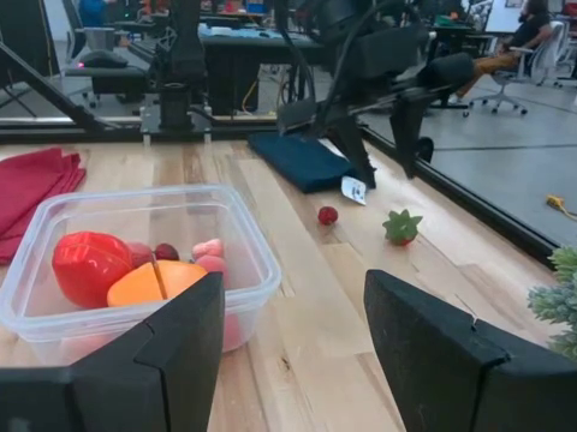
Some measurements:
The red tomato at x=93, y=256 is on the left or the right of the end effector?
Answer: left
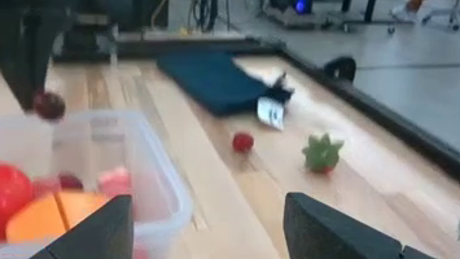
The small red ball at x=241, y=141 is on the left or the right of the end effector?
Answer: right
